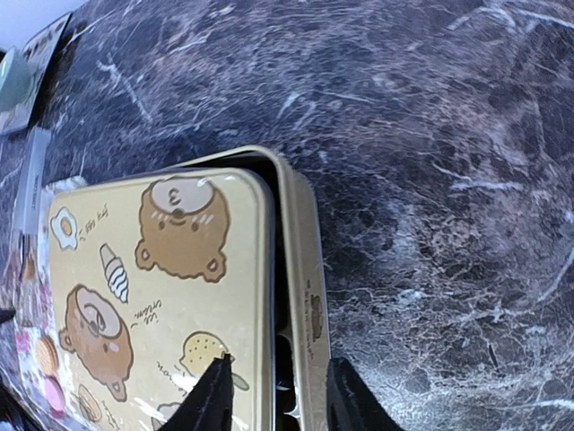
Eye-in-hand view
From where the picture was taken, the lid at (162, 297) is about 15.1cm away.
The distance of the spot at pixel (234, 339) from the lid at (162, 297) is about 4.7cm.
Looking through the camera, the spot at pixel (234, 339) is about 13.2cm away.
